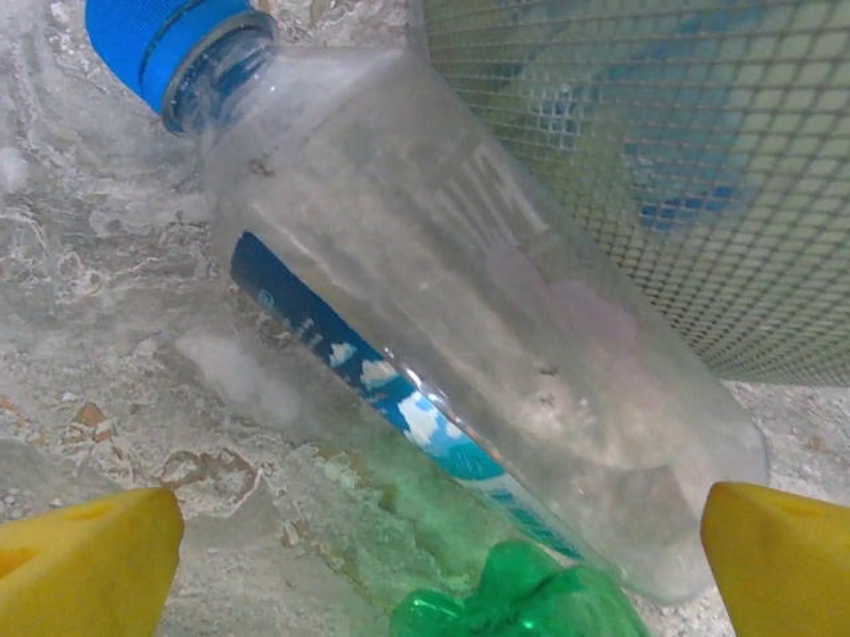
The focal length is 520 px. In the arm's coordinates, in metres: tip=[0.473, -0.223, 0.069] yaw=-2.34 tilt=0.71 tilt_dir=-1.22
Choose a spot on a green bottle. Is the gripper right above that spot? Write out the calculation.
Green bottle: pixel (518, 603)
Where the gripper would land: (377, 483)
Gap right in the picture ≈ 0.022 m
Gap up in the picture ≈ -0.021 m
Picture right, in the arm's axes = (cos(yaw), sin(yaw)) = (cos(-2.34), sin(-2.34)) = (-0.696, -0.718)
Picture up, in the arm's axes = (-sin(yaw), cos(yaw)) = (0.718, -0.696)
Move = gap right × picture right + gap up × picture up = 0.022 × (-0.696, -0.718) + (-0.021) × (0.718, -0.696) = (-0.030, -0.001) m
Goal = tip + move = (0.473, -0.223) + (-0.030, -0.001) = (0.443, -0.224) m
Distance to move = √((-0.030)² + (-0.001)²) = 0.030 m
Lined up (within 0.02 m)? 0.030 ≥ 0.02, so no
